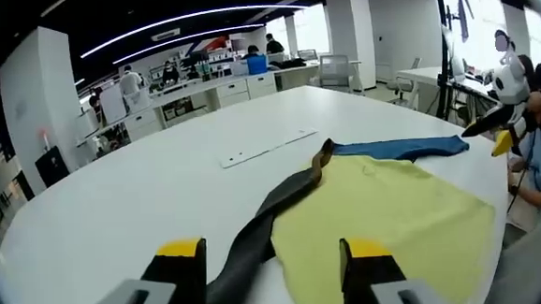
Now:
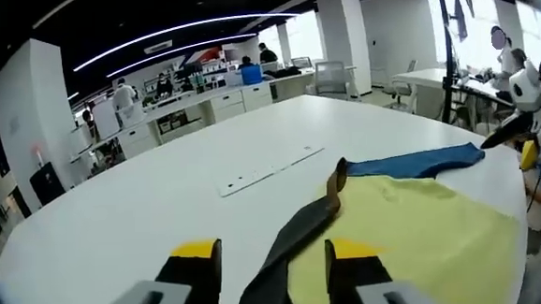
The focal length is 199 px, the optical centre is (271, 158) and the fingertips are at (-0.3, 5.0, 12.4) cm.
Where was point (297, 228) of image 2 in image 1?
[283, 191]
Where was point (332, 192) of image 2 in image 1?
[316, 164]
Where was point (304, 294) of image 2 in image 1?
[286, 243]
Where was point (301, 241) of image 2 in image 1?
[287, 200]
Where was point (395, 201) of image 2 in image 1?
[373, 176]
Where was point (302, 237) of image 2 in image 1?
[288, 197]
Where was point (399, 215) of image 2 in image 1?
[374, 187]
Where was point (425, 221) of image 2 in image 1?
[398, 194]
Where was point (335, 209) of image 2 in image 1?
[317, 178]
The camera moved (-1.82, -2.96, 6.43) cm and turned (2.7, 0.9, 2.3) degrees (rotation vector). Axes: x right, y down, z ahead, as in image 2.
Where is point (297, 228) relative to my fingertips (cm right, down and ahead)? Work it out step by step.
Match in image 1: (283, 191)
Lens distortion: too large to triangulate
Depth by eye ~ 27.5 cm
Right of the camera ~ 3.8 cm
Down from the camera ~ 10.2 cm
From the fingertips = (right, down, depth) - fingertips = (3.8, 10.2, 27.5) - (-0.3, 5.0, 12.4) = (4.1, 5.2, 15.1) cm
Would closing now pinch that exact spot? no
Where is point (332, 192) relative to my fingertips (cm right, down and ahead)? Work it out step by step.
Match in image 1: (316, 164)
Lens distortion: too large to triangulate
Depth by eye ~ 32.1 cm
Right of the camera ~ 10.4 cm
Down from the camera ~ 5.6 cm
From the fingertips = (right, down, depth) - fingertips = (10.4, 5.6, 32.1) - (-0.3, 5.0, 12.4) = (10.7, 0.6, 19.7) cm
Would closing now pinch that exact spot? no
